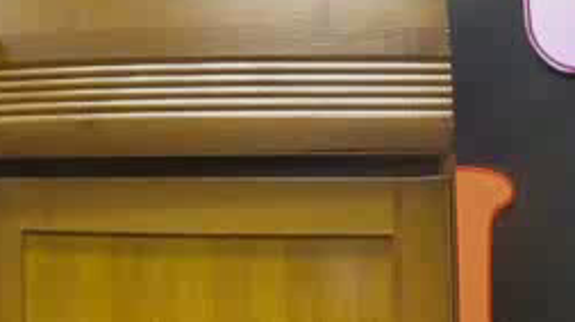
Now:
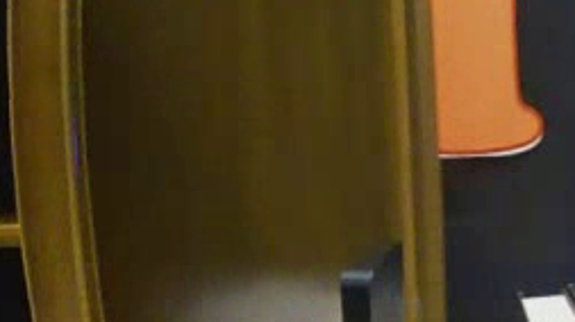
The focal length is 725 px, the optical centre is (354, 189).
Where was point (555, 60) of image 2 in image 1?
[525, 292]
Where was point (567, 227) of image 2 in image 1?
out of view
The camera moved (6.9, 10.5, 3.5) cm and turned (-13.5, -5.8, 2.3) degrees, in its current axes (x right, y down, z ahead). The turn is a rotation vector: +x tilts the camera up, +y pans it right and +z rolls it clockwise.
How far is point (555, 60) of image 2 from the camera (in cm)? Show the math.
In image 1: (525, 292)
Lens distortion: too large to triangulate
Estimated depth ≈ 88.8 cm
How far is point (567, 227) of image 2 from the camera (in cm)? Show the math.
In image 1: out of view, so can't triangulate
Estimated depth ≈ 91.3 cm
